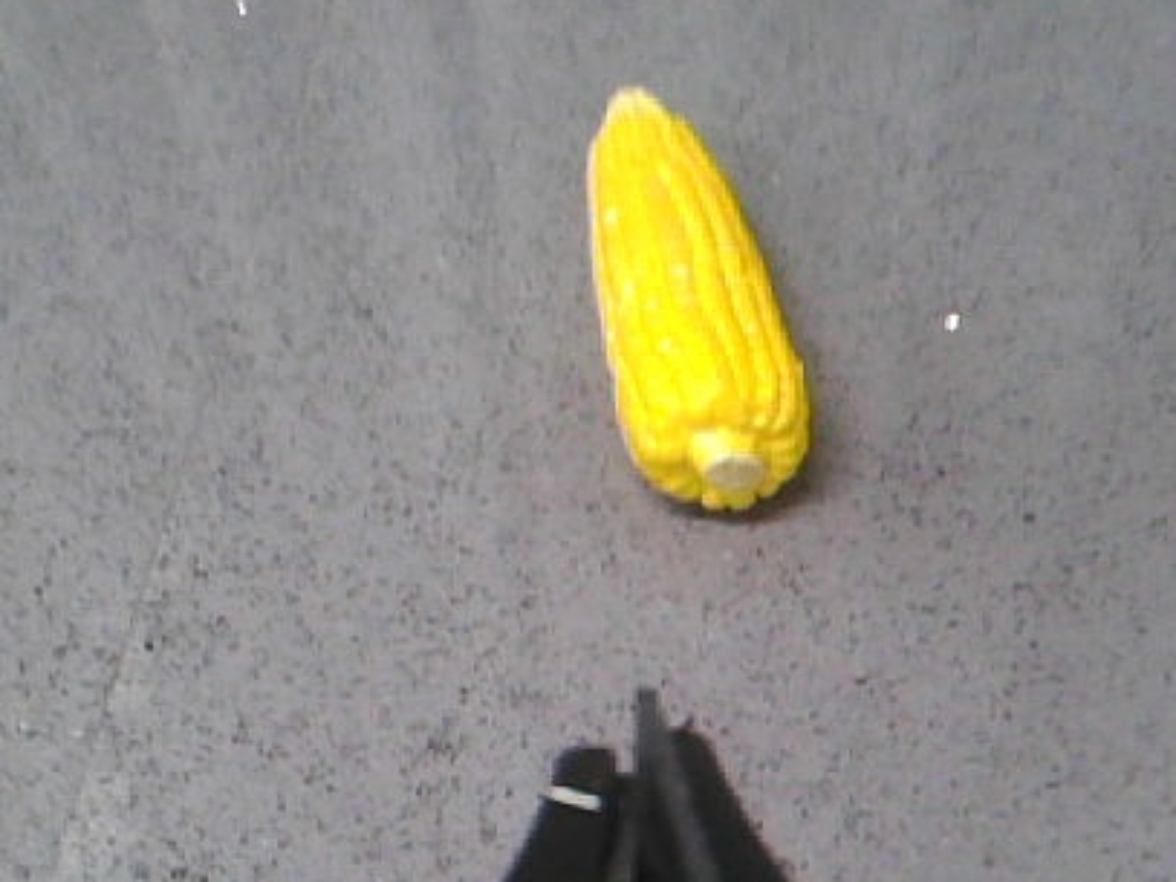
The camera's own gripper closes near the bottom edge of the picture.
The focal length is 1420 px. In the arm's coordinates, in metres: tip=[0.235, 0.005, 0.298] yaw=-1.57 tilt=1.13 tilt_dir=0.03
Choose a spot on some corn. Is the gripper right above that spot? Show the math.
Corn: at (712, 394)
Spot straight below the gripper: below the image
Error right in the image ≈ 0.011 m
Error up in the image ≈ 0.205 m
Image right, in the arm's axes = (cos(yaw), sin(yaw)) = (cos(-1.57), sin(-1.57)) = (0.001, -1.000)
Image up, in the arm's axes = (-sin(yaw), cos(yaw)) = (1.000, 0.001)
Move = error right × image right + error up × image up = 0.011 × (0.001, -1.000) + 0.205 × (1.000, 0.001) = (0.205, -0.011) m
Target = tip + move = (0.235, 0.005) + (0.205, -0.011) = (0.440, -0.006) m
Length of the move = √(0.205² + (-0.011)²) = 0.205 m
Lined up (within 0.02 m)? 0.205 ≥ 0.02, so no
